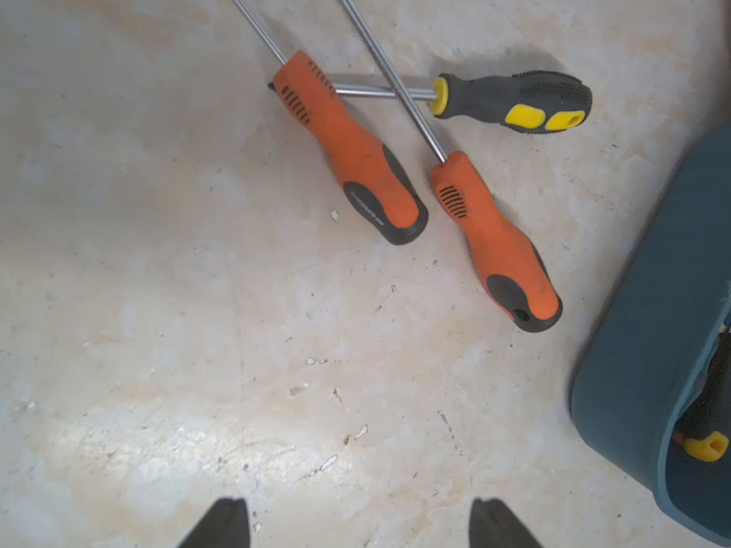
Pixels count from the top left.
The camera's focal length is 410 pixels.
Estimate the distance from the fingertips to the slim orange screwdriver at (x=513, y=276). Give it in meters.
0.138
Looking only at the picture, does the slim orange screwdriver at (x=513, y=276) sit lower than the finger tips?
no
